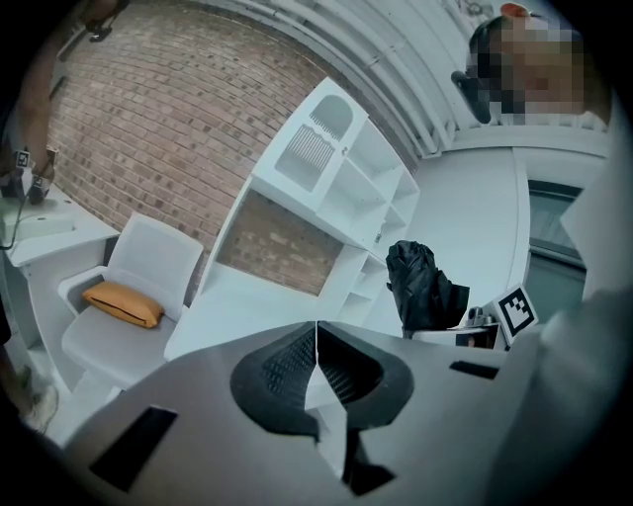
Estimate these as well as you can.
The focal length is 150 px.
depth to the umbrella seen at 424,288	7.4in
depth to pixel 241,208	30.0in
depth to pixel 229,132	24.6in
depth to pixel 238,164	27.5in
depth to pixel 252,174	18.9in
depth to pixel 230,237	30.2in
